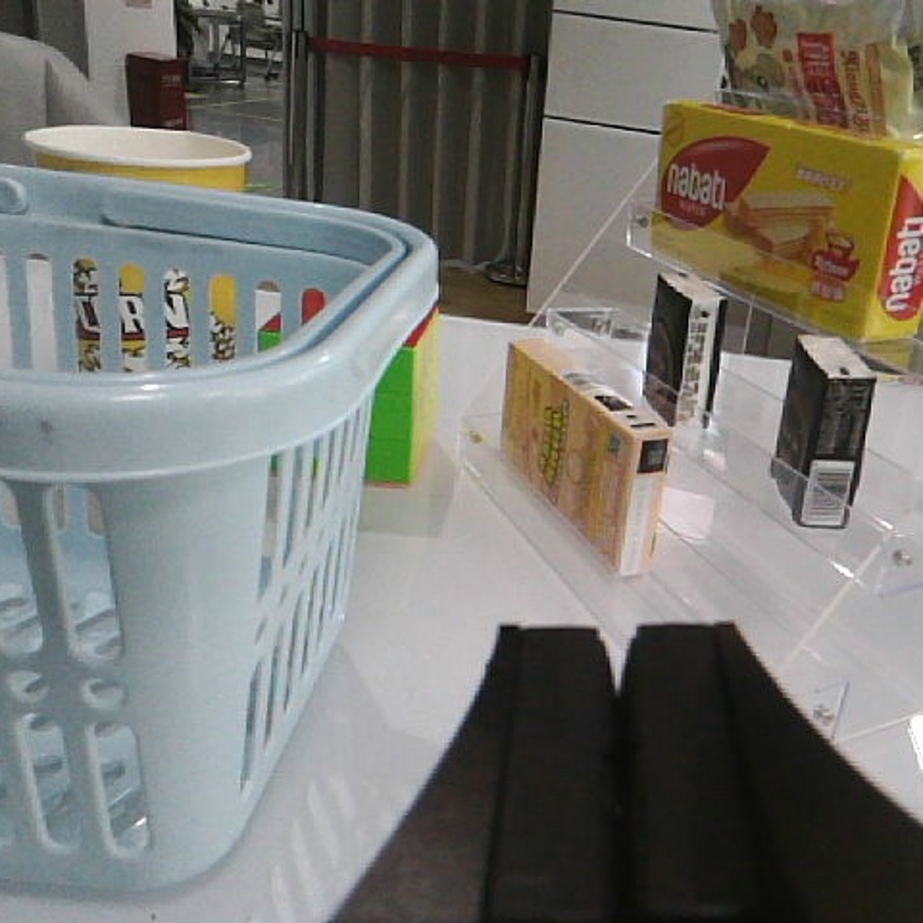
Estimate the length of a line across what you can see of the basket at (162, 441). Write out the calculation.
Actual span ≈ 25.6 cm
Opposite edges: (214, 191), (214, 866)
Span in the image = 866 − 191 = 675 px
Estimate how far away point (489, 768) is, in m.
0.086
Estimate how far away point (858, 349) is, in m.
0.460
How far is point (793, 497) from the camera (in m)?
0.419
